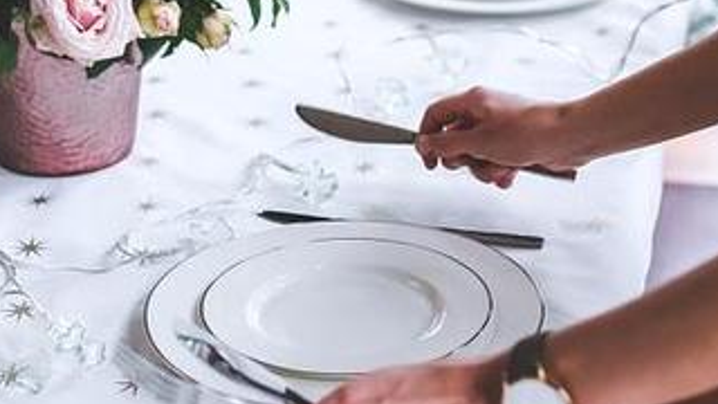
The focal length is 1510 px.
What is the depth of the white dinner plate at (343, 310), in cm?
92.5
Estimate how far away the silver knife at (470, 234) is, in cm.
100.1
